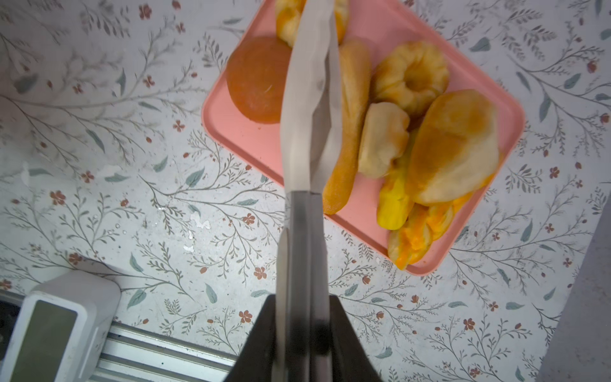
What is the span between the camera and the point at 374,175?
0.821ft

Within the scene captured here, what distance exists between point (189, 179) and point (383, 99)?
0.27m

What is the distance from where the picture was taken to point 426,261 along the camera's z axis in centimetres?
31.4

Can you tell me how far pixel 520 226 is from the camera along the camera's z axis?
12.78 inches

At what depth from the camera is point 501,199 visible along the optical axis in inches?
12.57

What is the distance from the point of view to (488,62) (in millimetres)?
303

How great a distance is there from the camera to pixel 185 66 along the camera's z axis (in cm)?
27.7

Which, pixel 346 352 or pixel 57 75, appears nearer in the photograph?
pixel 346 352

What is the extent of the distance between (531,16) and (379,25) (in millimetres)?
225

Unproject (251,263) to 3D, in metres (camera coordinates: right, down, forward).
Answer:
(-0.073, 0.102, 0.301)

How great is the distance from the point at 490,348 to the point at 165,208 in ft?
1.74

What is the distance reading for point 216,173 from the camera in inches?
11.39

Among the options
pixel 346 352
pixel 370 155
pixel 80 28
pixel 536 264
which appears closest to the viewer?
pixel 346 352

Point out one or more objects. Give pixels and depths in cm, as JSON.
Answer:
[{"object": "long loaf", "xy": [348, 138], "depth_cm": 24.2}]

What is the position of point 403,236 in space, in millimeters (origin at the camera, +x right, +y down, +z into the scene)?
(132, 62, 281)

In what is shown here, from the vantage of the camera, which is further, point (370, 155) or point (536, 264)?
point (536, 264)

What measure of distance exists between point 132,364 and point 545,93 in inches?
27.50

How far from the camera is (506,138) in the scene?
12.07 inches
